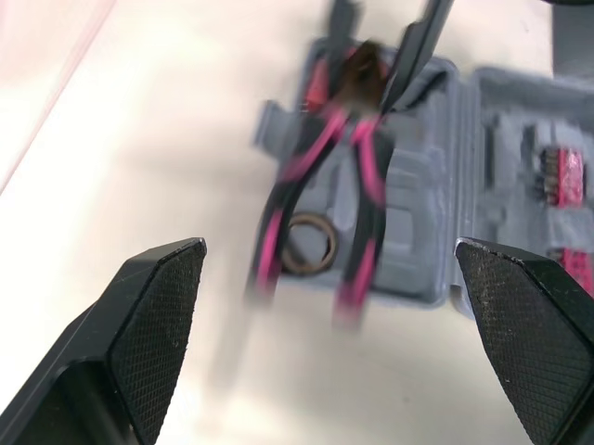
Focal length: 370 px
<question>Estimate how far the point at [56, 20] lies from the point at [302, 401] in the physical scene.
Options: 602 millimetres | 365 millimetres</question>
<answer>365 millimetres</answer>
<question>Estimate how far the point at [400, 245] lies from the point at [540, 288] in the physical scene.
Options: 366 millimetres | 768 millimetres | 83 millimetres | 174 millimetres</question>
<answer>174 millimetres</answer>
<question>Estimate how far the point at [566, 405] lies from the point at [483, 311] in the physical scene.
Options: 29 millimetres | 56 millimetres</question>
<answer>29 millimetres</answer>
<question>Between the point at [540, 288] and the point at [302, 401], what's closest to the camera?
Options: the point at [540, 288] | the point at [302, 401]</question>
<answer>the point at [540, 288]</answer>
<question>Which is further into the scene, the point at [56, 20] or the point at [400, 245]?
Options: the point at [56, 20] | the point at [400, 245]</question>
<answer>the point at [56, 20]</answer>
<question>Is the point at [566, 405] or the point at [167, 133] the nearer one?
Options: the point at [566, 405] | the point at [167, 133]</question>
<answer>the point at [566, 405]</answer>
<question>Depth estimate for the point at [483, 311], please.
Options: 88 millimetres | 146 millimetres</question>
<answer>88 millimetres</answer>
